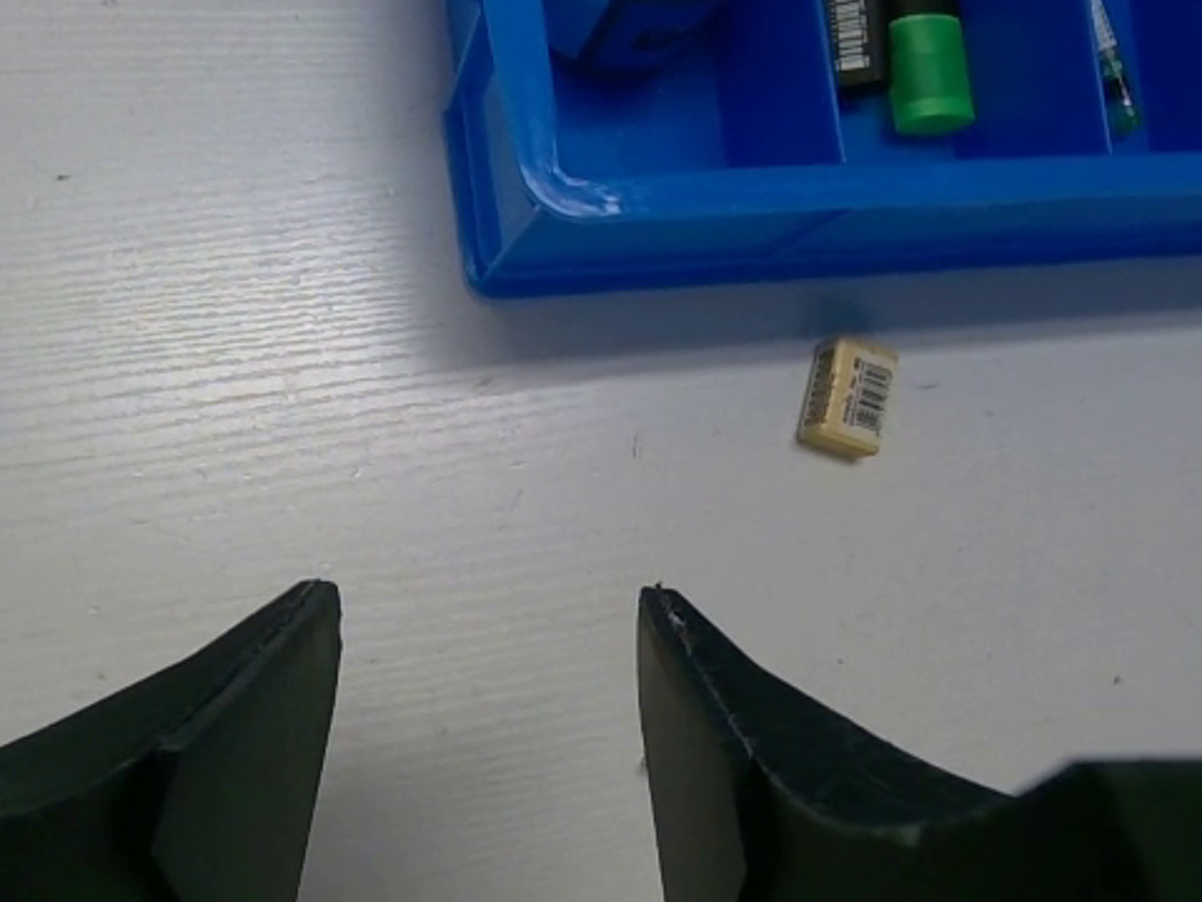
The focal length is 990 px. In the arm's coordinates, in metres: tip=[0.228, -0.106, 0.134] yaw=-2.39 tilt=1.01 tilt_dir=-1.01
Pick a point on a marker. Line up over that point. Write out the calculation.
Marker: at (930, 91)
Spot straight below the gripper: (373, 599)
Offset right in the image: about 0.162 m
Offset up in the image: about 0.155 m
Image right, in the arm's axes = (cos(yaw), sin(yaw)) = (cos(-2.39), sin(-2.39)) = (-0.731, -0.683)
Image up, in the arm's axes = (-sin(yaw), cos(yaw)) = (0.683, -0.731)
Move = offset right * image right + offset up * image up = 0.162 * (-0.731, -0.683) + 0.155 * (0.683, -0.731) = (-0.013, -0.224) m
New position = tip + move = (0.228, -0.106) + (-0.013, -0.224) = (0.215, -0.330) m
Length of the move = sqrt((-0.013)^2 + (-0.224)^2) = 0.224 m
Lined up already (within 0.02 m)? 0.224 >= 0.02, so no
